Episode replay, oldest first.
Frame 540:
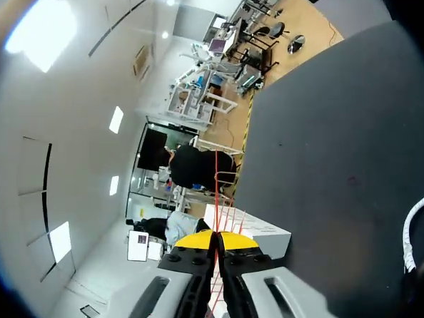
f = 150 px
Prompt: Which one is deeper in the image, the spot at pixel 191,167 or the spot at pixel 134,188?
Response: The spot at pixel 134,188 lies farther out.

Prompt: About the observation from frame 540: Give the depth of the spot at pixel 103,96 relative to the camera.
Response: Its depth is about 2.12 m.

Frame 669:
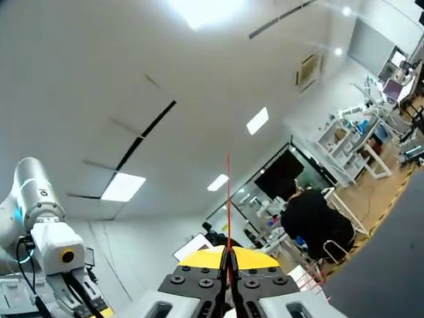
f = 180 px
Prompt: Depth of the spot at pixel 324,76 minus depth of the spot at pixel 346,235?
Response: That's about 3.09 m.

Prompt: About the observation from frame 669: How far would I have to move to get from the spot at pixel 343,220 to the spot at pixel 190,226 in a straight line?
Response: It's about 4.84 m.

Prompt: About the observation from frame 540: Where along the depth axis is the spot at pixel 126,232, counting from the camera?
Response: It's about 4.11 m away.

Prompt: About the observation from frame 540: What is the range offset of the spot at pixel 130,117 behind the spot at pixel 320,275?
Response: by 3.98 m

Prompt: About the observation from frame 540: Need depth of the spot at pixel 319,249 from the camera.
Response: I'd say 0.19 m.

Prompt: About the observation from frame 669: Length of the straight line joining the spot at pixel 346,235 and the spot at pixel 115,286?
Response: About 2.85 m apart.

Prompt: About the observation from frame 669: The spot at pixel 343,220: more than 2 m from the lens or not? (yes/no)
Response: no

